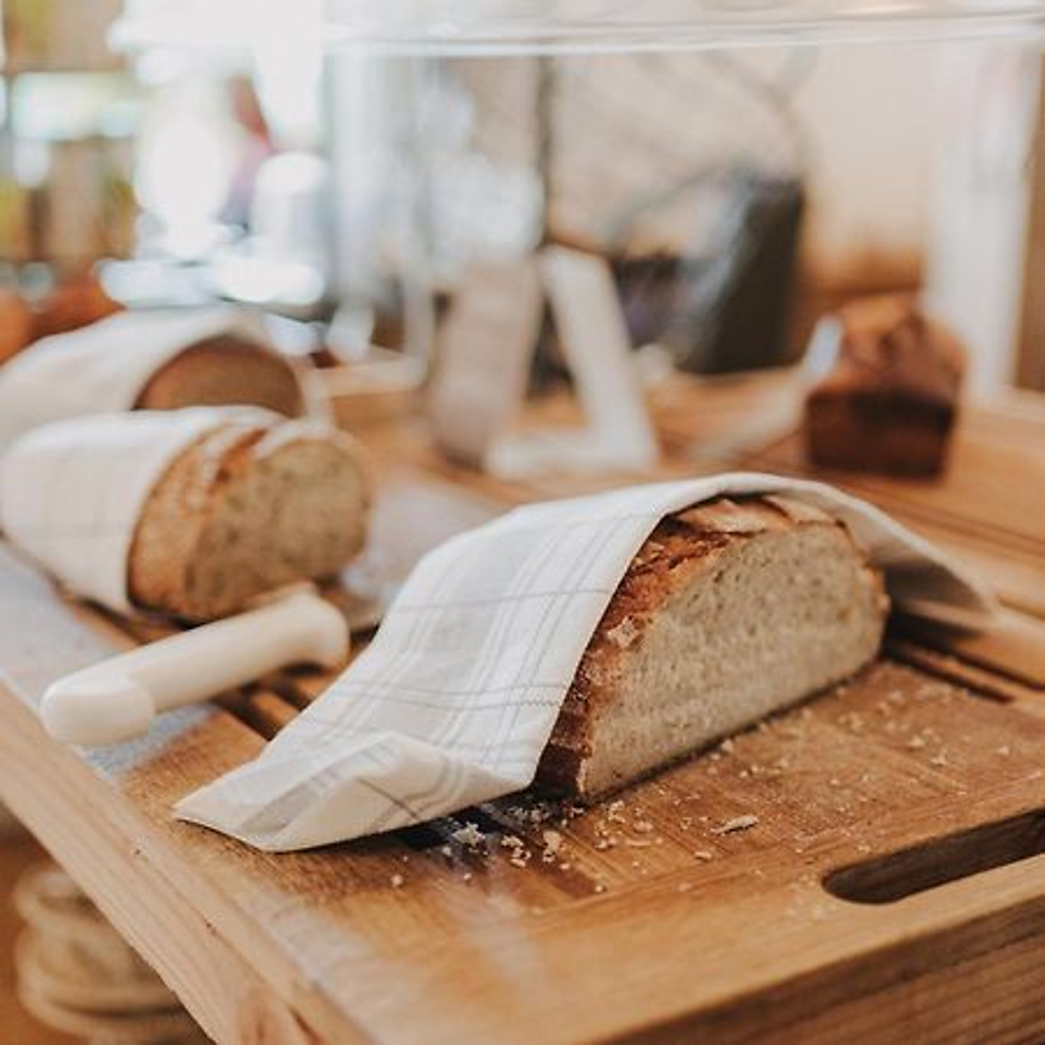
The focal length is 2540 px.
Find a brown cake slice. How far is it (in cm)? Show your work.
Position in the image: (883, 388)
Opposite edges: (871, 470), (897, 296)
Size in pixels = √((897 − 871)² + (470 − 296)²) = 176 px
Physical size ≈ 11.1 cm
Depth = focal length × physical size ÷ size in pixels = 2540 × 11.1 ÷ 176 = 160.2 cm
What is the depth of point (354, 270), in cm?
208.8
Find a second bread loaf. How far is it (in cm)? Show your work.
Position in the image: (247, 516)
Opposite edges: (128, 581), (358, 458)
Size in pixels = √((358 − 128)² + (581 − 458)²) = 261 px
Physical size ≈ 13.4 cm
Depth = focal length × physical size ÷ size in pixels = 2540 × 13.4 ÷ 261 = 130.4 cm
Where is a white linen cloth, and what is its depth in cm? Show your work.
Position in the image: (498, 662)
Opposite edges: (184, 816), (860, 502)
Size in pixels = √((860 − 184)² + (816 − 502)²) = 745 px
Physical size ≈ 31.7 cm
Depth = focal length × physical size ÷ size in pixels = 2540 × 31.7 ÷ 745 = 108.1 cm
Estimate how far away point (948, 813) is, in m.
1.05
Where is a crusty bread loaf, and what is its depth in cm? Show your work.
Position in the image: (714, 637)
Opposite edges: (537, 772), (848, 535)
Size in pixels = √((848 − 537)² + (772 − 535)²) = 391 px
Physical size ≈ 17.2 cm
Depth = focal length × physical size ÷ size in pixels = 2540 × 17.2 ÷ 391 = 111.7 cm
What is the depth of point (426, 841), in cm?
102.9
